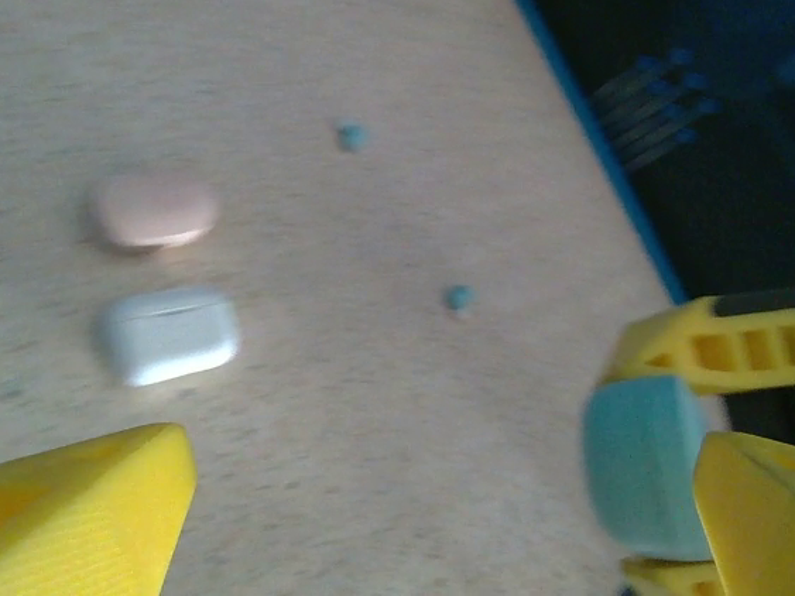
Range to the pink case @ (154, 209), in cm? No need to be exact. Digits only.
28

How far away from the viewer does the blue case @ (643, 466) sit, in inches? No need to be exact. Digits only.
5

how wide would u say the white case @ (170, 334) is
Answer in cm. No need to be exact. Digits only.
4

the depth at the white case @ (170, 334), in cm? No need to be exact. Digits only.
26

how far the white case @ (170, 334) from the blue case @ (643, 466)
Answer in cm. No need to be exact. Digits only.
23

